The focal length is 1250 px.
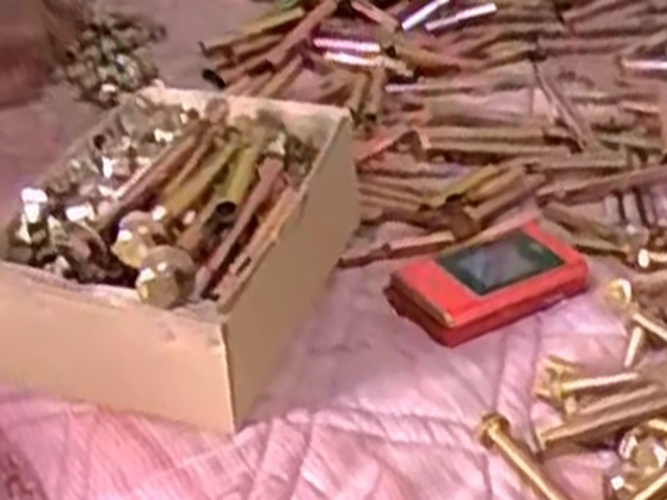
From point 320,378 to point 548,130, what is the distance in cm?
29.7

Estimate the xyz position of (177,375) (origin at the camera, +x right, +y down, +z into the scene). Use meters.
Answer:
(-0.070, 0.057, 0.576)

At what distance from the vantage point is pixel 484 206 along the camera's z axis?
752mm

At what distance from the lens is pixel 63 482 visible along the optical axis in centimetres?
58.0

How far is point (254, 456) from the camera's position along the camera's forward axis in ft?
1.84

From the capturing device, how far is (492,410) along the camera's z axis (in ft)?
1.92

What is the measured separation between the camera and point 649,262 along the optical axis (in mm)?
709

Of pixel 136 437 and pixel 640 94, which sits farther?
pixel 640 94

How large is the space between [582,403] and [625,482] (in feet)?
0.15

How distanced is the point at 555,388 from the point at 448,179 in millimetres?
226

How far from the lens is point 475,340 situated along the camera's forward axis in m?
0.65

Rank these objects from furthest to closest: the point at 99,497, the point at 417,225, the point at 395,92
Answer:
the point at 395,92
the point at 417,225
the point at 99,497

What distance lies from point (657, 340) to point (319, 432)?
19.0 centimetres

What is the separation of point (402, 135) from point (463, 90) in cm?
11.2

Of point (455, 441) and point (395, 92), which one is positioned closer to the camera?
point (455, 441)

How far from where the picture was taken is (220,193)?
60.9 centimetres

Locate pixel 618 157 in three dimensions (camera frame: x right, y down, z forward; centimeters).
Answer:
(18.6, -6.1, 80.6)

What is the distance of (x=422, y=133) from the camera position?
806mm

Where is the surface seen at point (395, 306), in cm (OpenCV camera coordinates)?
(3.3, 3.0, 65.3)

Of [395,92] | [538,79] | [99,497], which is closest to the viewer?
[99,497]

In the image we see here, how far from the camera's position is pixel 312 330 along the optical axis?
652 millimetres

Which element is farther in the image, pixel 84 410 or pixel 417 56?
pixel 417 56

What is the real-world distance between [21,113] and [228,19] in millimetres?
204
